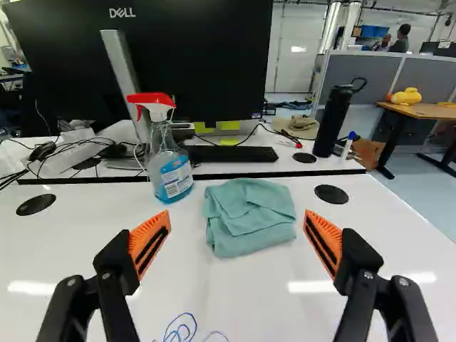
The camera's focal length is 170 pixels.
In this image, is the green towel narrower than 0.4 m?
Answer: Yes.
Tell me how far into the scene the green towel sits, measured from the camera.
Answer: 0.380 m.
Need the closer of the white table and the spray bottle to the camera.
Answer: The white table.
How far apart are the green towel and the white table in real space, point to point?
Answer: 0.134 m.
